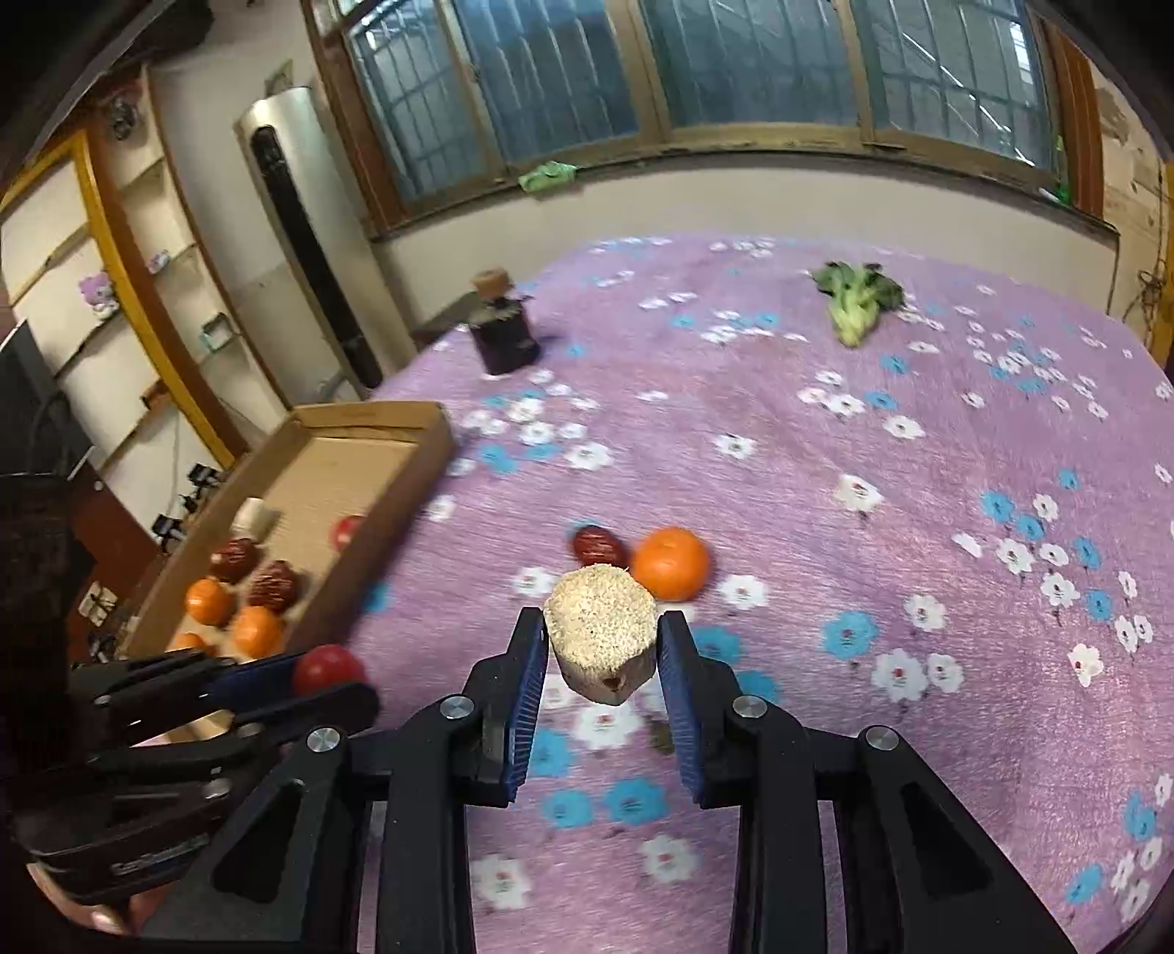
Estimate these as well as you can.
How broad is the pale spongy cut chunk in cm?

About 2.8cm.

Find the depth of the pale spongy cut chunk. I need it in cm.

About 11.0cm.

